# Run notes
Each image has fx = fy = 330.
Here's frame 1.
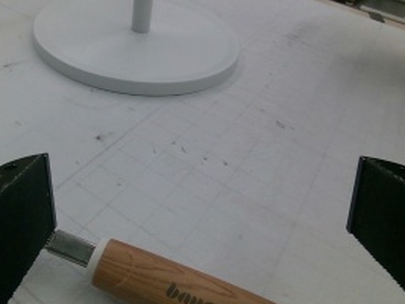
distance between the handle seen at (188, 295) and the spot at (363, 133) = 228 millimeters.
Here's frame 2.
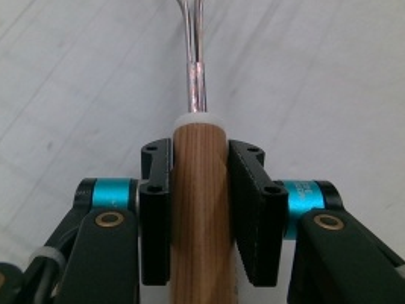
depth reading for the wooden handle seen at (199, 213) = 79 millimeters.
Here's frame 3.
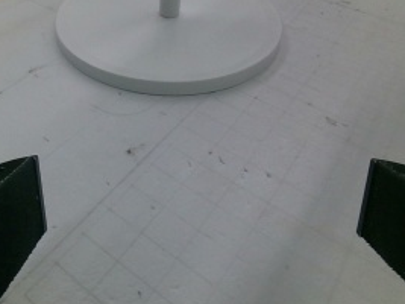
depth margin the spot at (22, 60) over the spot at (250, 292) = 98 millimeters.
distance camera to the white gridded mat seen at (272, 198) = 202 millimeters.
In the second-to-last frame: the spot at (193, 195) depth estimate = 81 millimeters.
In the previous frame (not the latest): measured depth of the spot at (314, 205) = 76 millimeters.
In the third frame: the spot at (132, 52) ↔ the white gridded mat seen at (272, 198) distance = 160 millimeters.
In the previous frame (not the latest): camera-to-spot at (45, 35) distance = 142 millimeters.
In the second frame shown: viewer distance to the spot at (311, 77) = 144 millimeters.
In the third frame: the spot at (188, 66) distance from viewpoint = 260 millimeters.
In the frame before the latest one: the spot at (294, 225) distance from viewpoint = 74 millimeters.
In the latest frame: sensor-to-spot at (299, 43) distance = 317 millimeters.
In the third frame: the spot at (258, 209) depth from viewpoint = 196 millimeters.
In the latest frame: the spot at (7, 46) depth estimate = 273 millimeters.
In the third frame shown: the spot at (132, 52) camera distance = 265 millimeters.
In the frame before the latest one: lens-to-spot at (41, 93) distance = 132 millimeters.
